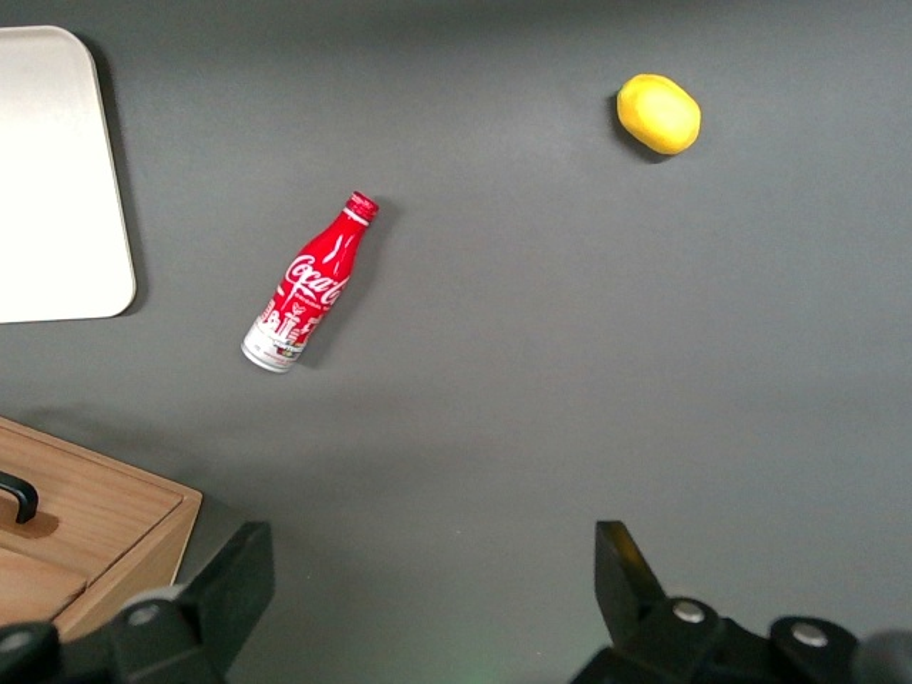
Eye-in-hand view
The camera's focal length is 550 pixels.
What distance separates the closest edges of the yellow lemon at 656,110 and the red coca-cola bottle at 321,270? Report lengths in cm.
23.6 cm

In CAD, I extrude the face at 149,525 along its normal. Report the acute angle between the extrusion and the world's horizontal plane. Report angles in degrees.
0 deg

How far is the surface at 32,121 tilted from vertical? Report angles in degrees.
89 deg

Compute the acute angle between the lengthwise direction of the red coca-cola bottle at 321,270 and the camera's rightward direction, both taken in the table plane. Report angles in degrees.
53 deg

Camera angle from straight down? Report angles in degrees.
12 deg

